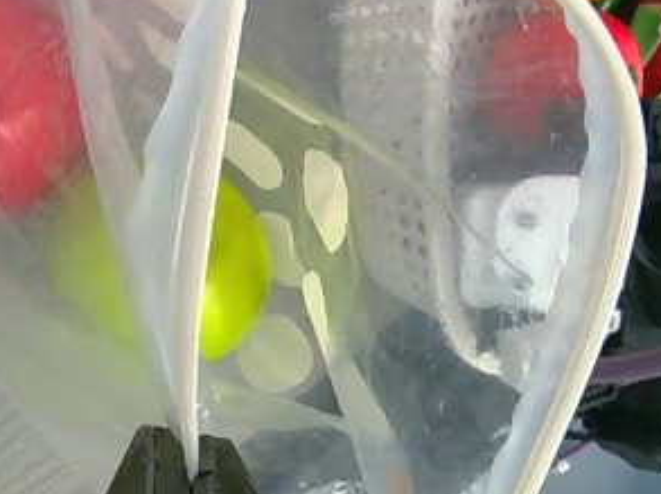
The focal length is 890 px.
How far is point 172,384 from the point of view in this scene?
0.13m

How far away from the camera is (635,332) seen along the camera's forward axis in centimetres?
35.1

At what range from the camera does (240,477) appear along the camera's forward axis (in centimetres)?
11.5

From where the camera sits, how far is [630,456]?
0.50 meters

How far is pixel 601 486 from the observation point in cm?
71.2

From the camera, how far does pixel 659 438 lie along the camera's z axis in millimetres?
481
